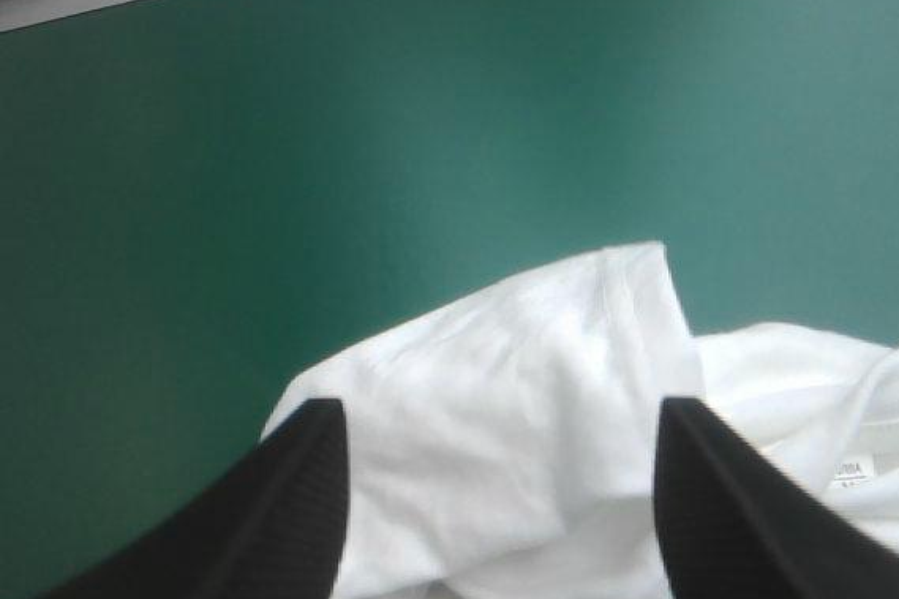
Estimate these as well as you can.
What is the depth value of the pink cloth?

I can't answer that: there isn't a pink cloth in the photo.

What direction, left or right, puts the gripper in line with the neck label at [852, 468]?

right

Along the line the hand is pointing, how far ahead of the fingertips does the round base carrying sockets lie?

The camera can't see the round base carrying sockets from here.

